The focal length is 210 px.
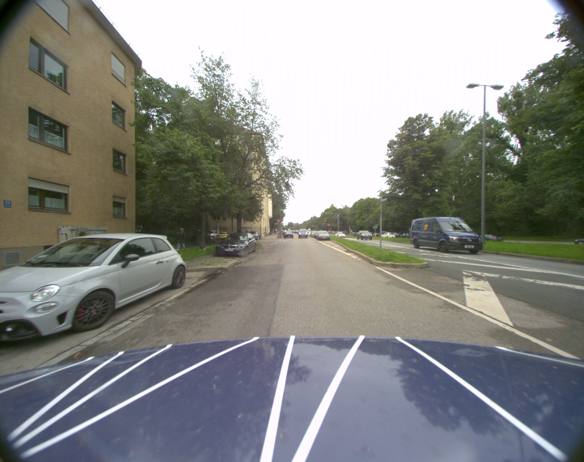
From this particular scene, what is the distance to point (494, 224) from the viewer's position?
4299 centimetres

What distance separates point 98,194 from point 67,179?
1653 mm

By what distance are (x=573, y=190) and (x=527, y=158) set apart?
8328 millimetres

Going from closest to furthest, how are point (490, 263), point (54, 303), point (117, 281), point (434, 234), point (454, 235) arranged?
point (54, 303) → point (117, 281) → point (490, 263) → point (454, 235) → point (434, 234)

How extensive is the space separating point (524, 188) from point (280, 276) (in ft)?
156

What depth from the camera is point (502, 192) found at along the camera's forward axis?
35056 mm

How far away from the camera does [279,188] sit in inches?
792

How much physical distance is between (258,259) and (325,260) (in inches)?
162

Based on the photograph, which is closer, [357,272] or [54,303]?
[54,303]

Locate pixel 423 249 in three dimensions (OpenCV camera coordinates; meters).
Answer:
(10.26, 1.30, 16.18)

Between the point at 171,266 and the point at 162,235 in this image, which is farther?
the point at 162,235

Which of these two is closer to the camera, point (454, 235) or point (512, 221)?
point (454, 235)

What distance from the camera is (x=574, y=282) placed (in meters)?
5.87

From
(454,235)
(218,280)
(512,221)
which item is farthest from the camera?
(512,221)

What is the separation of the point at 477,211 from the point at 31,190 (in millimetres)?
62774

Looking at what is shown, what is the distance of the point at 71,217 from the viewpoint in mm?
9664

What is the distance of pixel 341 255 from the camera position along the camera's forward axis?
12157 millimetres

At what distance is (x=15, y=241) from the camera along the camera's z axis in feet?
25.0

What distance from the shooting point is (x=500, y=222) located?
134 feet

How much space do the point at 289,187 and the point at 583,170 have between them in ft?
68.0

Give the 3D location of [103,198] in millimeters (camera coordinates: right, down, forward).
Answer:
(-10514, -1929, 11386)

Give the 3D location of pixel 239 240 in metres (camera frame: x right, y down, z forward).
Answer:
(-3.94, 0.54, 15.10)

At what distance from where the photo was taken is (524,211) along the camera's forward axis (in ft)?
123
